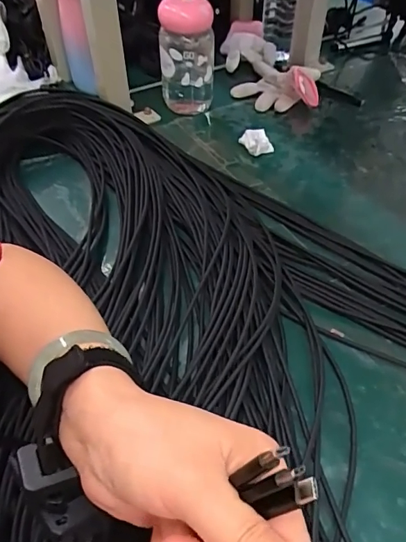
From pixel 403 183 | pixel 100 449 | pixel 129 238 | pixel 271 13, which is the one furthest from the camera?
pixel 271 13

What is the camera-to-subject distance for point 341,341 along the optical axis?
393mm

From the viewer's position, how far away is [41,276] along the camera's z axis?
0.323 m

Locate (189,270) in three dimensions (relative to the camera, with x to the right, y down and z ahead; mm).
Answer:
(-13, 0, 455)

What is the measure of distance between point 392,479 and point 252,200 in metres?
0.328

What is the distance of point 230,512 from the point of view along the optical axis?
149 millimetres

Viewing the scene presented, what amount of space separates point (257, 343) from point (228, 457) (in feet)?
0.675

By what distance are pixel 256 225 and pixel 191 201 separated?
0.074m

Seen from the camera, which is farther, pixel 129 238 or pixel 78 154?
pixel 78 154

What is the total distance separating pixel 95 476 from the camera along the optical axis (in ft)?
0.588

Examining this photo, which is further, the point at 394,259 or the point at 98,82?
the point at 98,82

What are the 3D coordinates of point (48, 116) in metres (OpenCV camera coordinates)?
(-0.184, -0.184, 0.569)

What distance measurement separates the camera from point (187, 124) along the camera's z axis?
640mm

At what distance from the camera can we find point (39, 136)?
0.574m

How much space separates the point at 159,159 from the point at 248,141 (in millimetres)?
123

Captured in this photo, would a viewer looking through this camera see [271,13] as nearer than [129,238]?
No

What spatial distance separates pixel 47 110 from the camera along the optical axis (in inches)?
22.26

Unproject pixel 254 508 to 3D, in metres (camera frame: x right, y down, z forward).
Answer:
(0.018, 0.085, 0.153)

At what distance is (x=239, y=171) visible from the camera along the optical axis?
0.570 metres

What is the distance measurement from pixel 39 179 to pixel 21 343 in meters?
0.345

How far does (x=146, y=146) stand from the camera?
1.827 ft

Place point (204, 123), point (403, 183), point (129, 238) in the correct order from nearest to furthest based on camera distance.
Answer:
point (129, 238) < point (403, 183) < point (204, 123)
